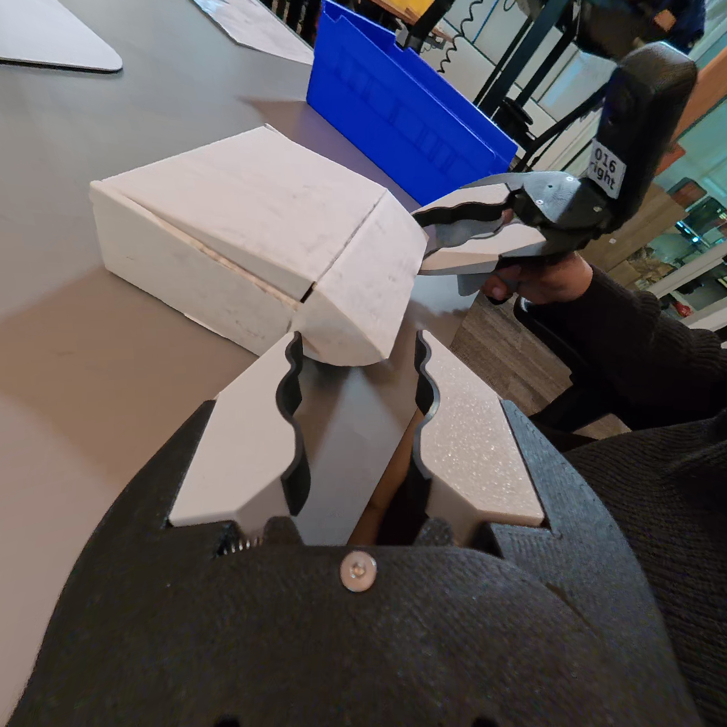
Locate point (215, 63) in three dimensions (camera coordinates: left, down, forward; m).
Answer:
(0.179, -0.363, 0.369)

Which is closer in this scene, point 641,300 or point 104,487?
point 104,487

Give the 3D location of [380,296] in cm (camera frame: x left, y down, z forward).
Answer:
(-0.9, -3.8, 17.1)

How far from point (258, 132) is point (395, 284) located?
146 millimetres

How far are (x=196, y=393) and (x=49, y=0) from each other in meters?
0.40

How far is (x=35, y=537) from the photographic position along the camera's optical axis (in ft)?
0.35

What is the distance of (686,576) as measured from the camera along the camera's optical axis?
16.1 centimetres

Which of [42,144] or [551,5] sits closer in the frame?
[42,144]

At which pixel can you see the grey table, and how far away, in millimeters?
(78, 373), 138 millimeters

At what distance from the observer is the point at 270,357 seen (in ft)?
0.36

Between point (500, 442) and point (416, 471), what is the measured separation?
0.02 metres

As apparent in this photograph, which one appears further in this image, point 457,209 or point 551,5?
point 551,5

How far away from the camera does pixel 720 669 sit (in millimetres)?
134

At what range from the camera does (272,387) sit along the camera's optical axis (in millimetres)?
97

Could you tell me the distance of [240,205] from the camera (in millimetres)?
156

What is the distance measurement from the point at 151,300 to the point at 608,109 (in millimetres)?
314

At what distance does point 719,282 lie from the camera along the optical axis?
384.1 centimetres

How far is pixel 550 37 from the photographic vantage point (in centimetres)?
456.1
